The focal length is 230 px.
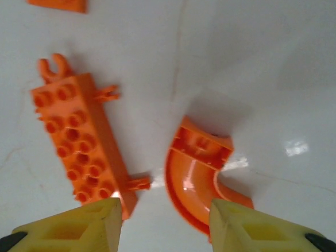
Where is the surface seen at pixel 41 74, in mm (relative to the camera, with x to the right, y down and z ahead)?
(-74, -30, 129)

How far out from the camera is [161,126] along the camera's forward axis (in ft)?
0.460

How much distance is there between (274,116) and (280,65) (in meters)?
0.027

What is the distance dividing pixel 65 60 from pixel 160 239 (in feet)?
0.463

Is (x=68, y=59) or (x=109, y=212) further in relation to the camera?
(x=68, y=59)

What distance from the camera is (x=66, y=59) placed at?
129 millimetres

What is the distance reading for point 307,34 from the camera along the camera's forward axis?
0.111m

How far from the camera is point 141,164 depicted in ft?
0.497

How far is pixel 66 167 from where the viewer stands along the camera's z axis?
5.54 inches

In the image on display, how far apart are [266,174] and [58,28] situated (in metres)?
0.153

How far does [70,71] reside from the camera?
13.1cm

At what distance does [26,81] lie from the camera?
147 millimetres

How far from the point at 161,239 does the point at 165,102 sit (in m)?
0.107

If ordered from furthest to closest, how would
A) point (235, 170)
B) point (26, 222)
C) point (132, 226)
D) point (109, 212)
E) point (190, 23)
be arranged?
point (26, 222) > point (132, 226) > point (235, 170) > point (190, 23) > point (109, 212)

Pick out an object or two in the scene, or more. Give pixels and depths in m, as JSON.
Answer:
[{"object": "studded bar", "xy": [84, 142], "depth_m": 0.133}, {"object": "loose arch", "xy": [195, 174], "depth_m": 0.136}]

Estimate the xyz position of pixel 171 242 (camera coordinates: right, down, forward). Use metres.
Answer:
(0.003, 0.088, 0.169)

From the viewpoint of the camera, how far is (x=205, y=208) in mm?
142

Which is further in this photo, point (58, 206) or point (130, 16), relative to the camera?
point (58, 206)
